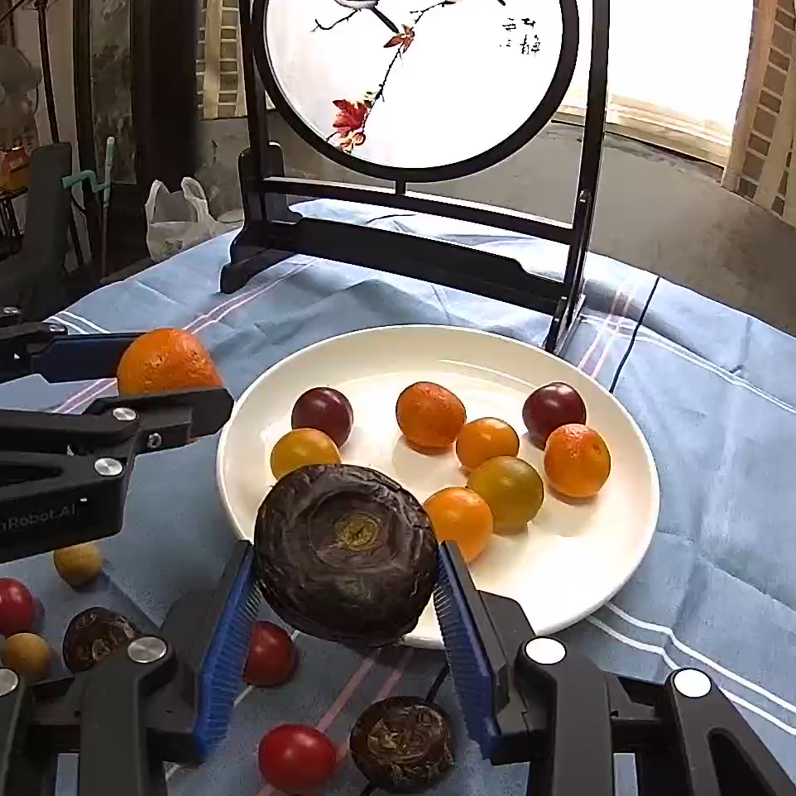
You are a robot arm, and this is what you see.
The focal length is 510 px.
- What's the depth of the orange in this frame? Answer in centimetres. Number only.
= 17.1
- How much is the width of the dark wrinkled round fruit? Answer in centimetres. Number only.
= 4.3
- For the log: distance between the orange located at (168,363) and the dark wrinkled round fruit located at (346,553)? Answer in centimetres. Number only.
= 10.2
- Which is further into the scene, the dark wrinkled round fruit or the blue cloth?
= blue cloth
